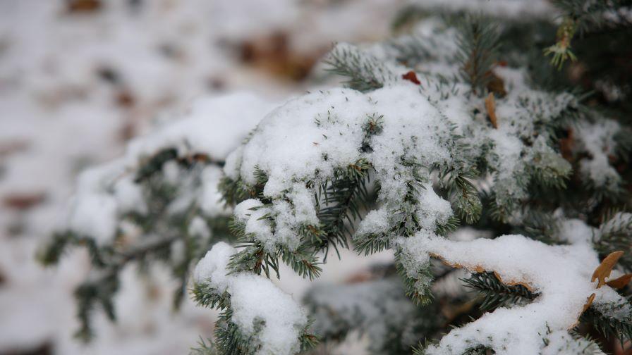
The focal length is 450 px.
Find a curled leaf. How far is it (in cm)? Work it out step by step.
Pixel: (606, 268)
Opposite edges: (597, 287), (619, 250)
Size in the image = sqrt((619 - 597)^2 + (287 - 250)^2) = 43 px
Real size: about 2.9 cm
Distance from the camera = focal length * real size / size in the image = 450 * 2.9 / 43 = 30.3 cm
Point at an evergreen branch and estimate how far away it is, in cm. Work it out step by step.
Pixel: (477, 53)
Opposite edges: (477, 18), (477, 94)
Size in the image = 94 - 18 = 76 px
Real size: about 6.3 cm
Distance from the camera = focal length * real size / size in the image = 450 * 6.3 / 76 = 37.3 cm
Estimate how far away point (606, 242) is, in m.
0.35
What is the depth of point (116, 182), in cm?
48.0
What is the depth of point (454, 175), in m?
0.31
